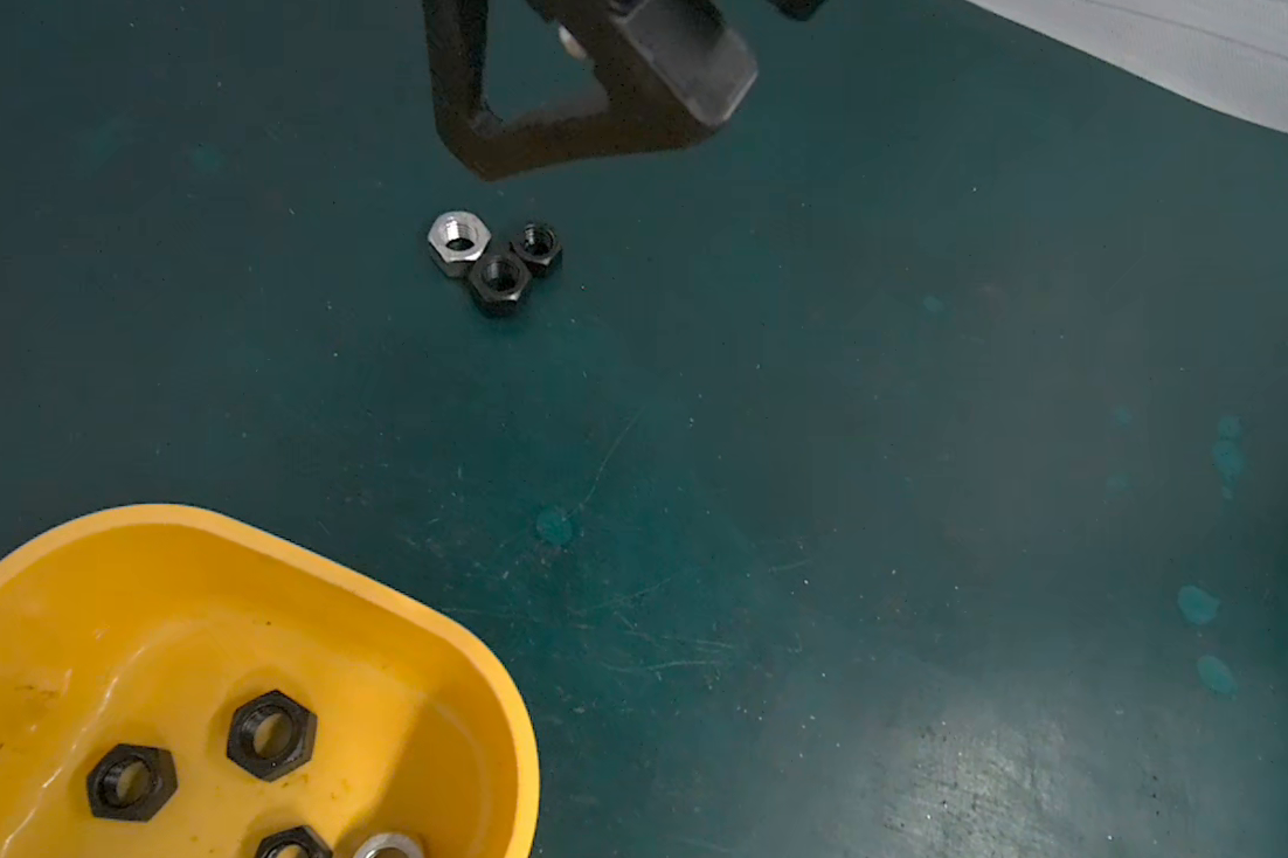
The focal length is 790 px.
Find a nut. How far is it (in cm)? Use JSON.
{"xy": [269, 733], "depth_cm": 26.2}
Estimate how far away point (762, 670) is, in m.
0.299
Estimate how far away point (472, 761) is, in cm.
26.8
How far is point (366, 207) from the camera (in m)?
0.341
